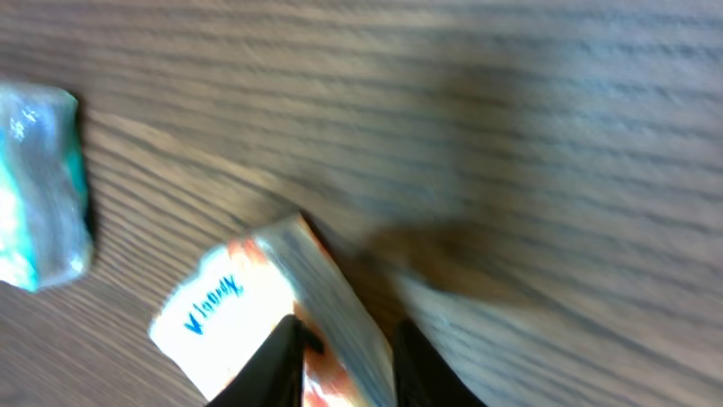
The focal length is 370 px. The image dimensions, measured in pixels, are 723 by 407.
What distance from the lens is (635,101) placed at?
0.087m

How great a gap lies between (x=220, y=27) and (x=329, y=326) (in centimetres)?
10.0

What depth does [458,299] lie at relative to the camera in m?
0.110

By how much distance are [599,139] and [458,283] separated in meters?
0.053

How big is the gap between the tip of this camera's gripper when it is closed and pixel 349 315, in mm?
14

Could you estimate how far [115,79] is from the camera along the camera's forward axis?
0.449ft

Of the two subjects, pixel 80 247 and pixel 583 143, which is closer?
pixel 583 143

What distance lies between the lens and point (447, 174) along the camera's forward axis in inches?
4.12

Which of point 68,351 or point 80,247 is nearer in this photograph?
point 80,247

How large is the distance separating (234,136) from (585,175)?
4.19 inches

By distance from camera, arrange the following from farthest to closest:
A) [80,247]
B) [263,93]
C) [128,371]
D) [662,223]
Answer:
1. [128,371]
2. [80,247]
3. [263,93]
4. [662,223]

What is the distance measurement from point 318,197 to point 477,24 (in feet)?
0.220

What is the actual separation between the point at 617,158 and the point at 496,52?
0.040 m

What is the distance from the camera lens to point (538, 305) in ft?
0.338

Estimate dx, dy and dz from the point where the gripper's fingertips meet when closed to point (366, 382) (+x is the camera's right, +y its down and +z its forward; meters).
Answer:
(0.002, 0.014, 0.003)

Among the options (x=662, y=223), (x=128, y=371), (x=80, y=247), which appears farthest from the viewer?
(x=128, y=371)

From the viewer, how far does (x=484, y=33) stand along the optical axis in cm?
9.5

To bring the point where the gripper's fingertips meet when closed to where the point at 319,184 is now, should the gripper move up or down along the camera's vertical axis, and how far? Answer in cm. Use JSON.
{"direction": "up", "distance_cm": 4.0}

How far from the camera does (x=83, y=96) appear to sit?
144mm

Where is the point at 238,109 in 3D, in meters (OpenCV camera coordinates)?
(-0.040, -0.031, 0.122)

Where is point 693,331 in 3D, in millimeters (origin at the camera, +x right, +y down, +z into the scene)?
(85, 33, 92)

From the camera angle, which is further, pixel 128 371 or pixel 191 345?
pixel 128 371

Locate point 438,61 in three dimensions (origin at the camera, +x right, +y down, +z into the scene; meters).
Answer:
(0.022, -0.038, 0.100)

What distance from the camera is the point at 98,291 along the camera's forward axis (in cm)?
16.1

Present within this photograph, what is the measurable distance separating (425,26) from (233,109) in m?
0.067

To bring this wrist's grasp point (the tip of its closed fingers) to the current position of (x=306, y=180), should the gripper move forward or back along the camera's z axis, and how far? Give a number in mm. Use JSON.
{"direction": "forward", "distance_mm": 24}

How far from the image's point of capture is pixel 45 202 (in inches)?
5.21
